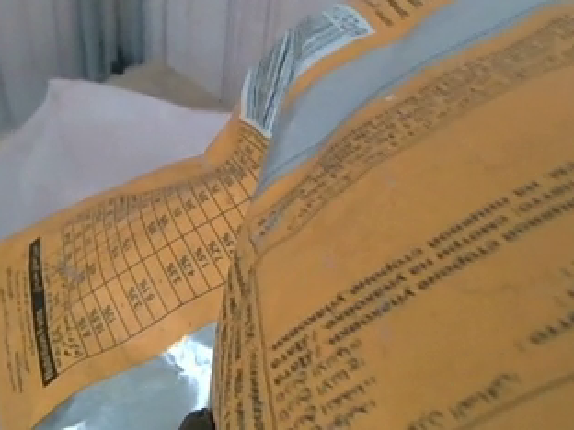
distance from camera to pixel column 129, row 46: 78.1 cm
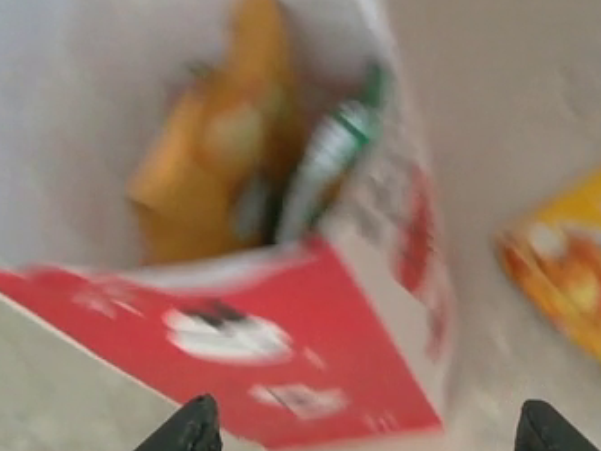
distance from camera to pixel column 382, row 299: 23.1 cm
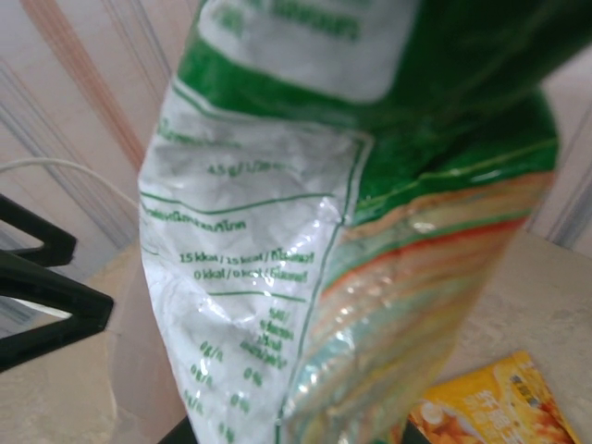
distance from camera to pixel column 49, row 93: 48.7 cm
